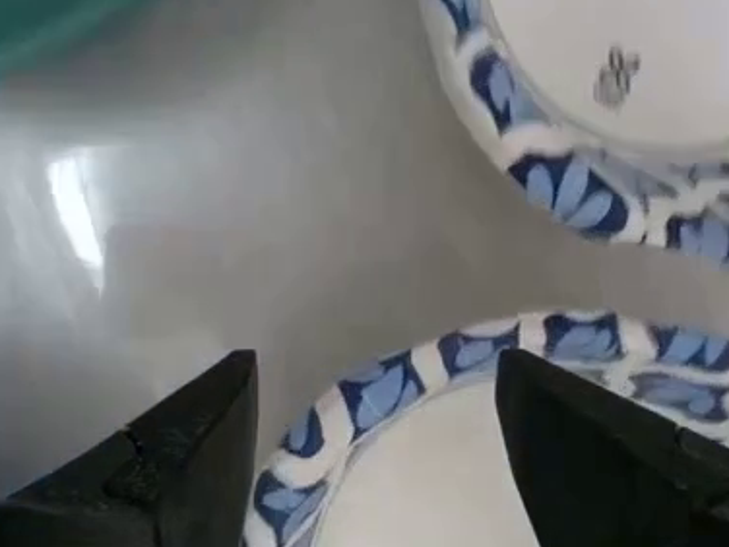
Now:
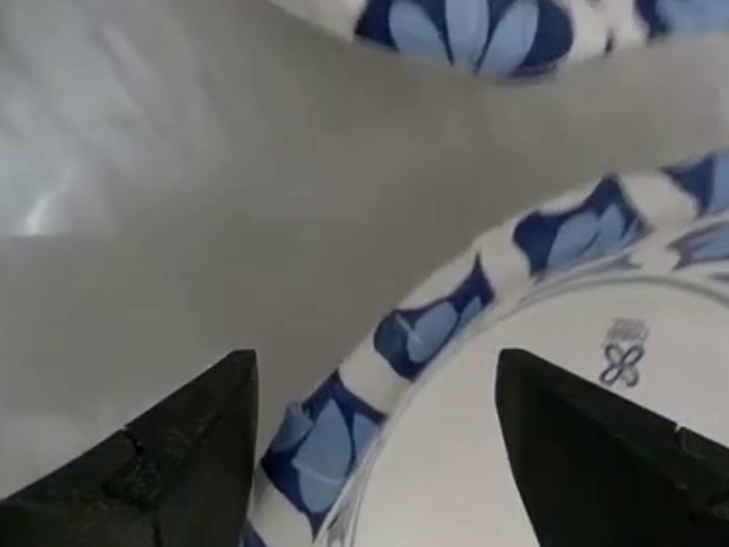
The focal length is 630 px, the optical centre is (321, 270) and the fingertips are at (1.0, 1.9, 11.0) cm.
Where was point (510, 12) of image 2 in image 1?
[596, 196]
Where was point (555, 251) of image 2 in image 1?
[563, 341]
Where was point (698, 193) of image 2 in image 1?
[660, 345]
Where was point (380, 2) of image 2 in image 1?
[528, 161]
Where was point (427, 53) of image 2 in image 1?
[541, 199]
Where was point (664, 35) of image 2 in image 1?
[677, 247]
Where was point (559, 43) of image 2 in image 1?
[615, 225]
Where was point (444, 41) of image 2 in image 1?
[554, 197]
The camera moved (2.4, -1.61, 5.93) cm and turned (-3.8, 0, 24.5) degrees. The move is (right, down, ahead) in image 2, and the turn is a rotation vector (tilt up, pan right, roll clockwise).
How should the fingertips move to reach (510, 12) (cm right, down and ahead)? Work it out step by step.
Same point in image 1: (596, 196)
Lens distortion: small
Without the rotation = (596, 196) rotated by (3.8, 0, -24.5) degrees = (535, 45)
Shift in y = 45 - 12 = 33 px
Pixels from centre = 45 - 270 = -225 px
Depth = (focal length · move down - pixels from centre · move ahead) / shift = (630 · (-1.61) - (-225) · 5.93) / 33 = (-1014.3 - (-1334.25)) / 33 = 319.95 / 33 = 9.7 cm
Right of the camera = (x - centre x) · depth / focal length = (510 - 321) · 9.7 / 630 = 2.9 cm
Down from the camera = (y - centre y) · depth / focal length = (12 - 270) · 9.7 / 630 = -4.0 cm
Offset = (right, down, depth) - fingertips = (2.9, -4.0, 9.7) - (1.0, 1.9, 11.0) = (1.9, -5.9, -1.3) cm
If I closed now, would that point be between the fingertips? no
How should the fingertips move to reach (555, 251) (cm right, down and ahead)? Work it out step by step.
Same point in image 1: (563, 341)
Lens distortion: small
Without the rotation = (563, 341) rotated by (3.8, 0, -24.5) degrees = (562, 194)
Shift in y = 194 - 251 = -57 px
Pixels from centre = 194 - 270 = -76 px
Depth = (focal length · move down - pixels from centre · move ahead) / shift = (630 · (-1.61) - (-76) · 5.93) / (-57) = (-1014.3 - (-450.68)) / (-57) = -563.62 / (-57) = 9.9 cm
Right of the camera = (x - centre x) · depth / focal length = (555 - 321) · 9.9 / 630 = 3.7 cm
Down from the camera = (y - centre y) · depth / focal length = (251 - 270) · 9.9 / 630 = -0.3 cm
Offset = (right, down, depth) - fingertips = (3.7, -0.3, 9.9) - (1.0, 1.9, 11.0) = (2.7, -2.2, -1.1) cm
If I closed now, would that point be between the fingertips? no
